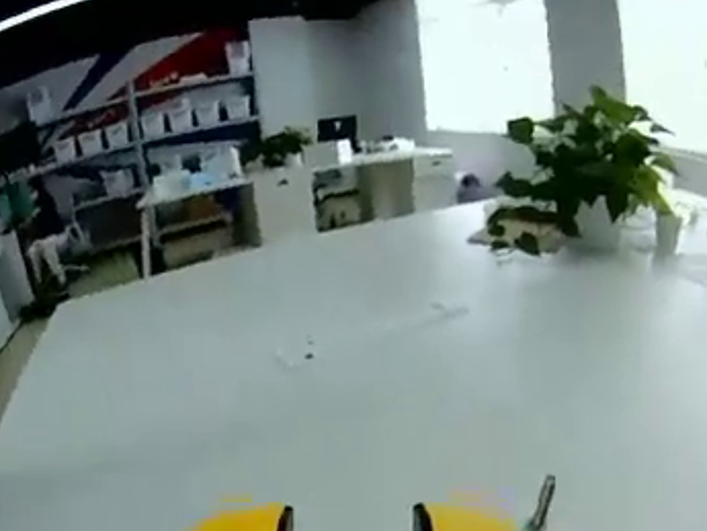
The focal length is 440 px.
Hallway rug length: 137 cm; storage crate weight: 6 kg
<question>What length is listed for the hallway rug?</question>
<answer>137 cm</answer>
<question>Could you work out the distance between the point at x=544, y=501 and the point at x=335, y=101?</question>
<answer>607.9cm</answer>
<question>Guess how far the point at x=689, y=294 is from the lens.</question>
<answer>63.5cm</answer>
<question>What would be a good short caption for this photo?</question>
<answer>Pale table in a bright workroom</answer>
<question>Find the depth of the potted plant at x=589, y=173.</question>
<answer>78.0cm</answer>
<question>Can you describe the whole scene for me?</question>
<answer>A wide, pale table fills most of the view, with a leafy green plant in a white pot near its far right side and yellow parts with dark tips at the bottom edge. Behind it are white desks, another plant and shelves lined with white bins against a wall with red, white and blue areas. Bright windows light the room from the right.</answer>
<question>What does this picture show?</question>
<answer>It shows a large pale tabletop in a bright room, with a leafy green plant on it and shelves and desks in the background.</answer>
